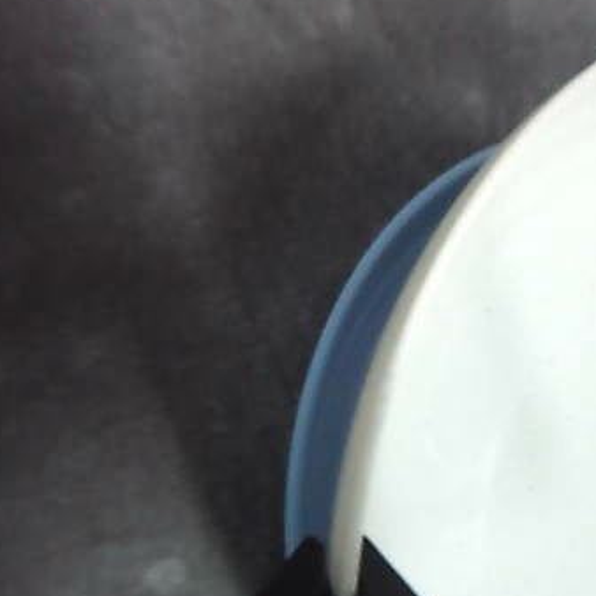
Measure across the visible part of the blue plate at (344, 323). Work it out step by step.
True span ≈ 10.2 cm
Opposite edges: (284, 530), (432, 182)
Span in pixels = sqrt((432 - 284)^2 + (530 - 182)^2) = 378 px
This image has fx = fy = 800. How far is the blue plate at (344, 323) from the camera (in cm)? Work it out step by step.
Depth = focal length * true span / span in pixels = 800 * 10.2 / 378 = 21.6 cm
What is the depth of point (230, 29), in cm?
20.4
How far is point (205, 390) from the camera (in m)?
0.190
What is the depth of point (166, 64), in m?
0.196
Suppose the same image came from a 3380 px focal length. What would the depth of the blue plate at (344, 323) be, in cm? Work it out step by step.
Depth = focal length * true span / span in pixels = 3380 * 10.2 / 378 = 91.2 cm
